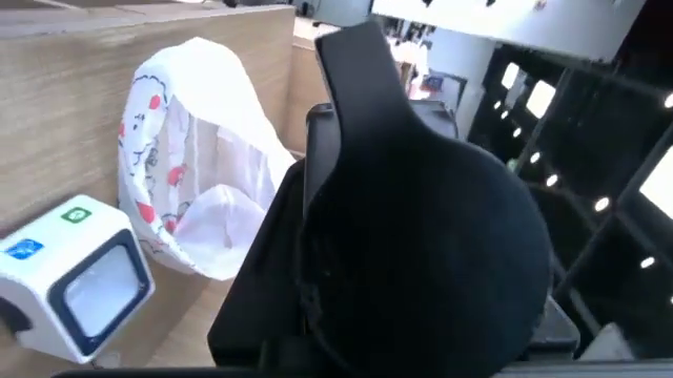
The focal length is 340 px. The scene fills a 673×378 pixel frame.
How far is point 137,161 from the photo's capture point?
1.069 feet

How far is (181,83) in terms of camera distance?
0.32 metres

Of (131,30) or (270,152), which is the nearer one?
(131,30)

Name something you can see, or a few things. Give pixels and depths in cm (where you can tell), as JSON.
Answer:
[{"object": "black package", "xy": [400, 210]}, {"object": "bag", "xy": [210, 158], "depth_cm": 53.7}, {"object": "scanner", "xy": [73, 278], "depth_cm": 26.9}]

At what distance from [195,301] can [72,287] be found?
0.37 m

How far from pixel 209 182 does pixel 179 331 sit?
0.26m

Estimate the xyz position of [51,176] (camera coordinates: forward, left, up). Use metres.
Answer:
(0.289, 0.241, 0.009)

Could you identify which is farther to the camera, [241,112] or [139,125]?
[241,112]

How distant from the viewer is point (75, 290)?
0.897 ft

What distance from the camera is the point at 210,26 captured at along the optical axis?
443 millimetres

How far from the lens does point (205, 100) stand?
35.3cm

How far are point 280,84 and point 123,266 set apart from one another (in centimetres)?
53.3

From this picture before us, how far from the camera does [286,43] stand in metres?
0.72

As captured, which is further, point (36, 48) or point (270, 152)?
point (270, 152)

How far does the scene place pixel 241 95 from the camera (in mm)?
398

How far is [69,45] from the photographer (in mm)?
274

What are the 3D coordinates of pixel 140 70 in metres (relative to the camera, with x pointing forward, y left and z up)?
(0.320, 0.182, 0.109)

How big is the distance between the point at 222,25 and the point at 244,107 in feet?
0.52
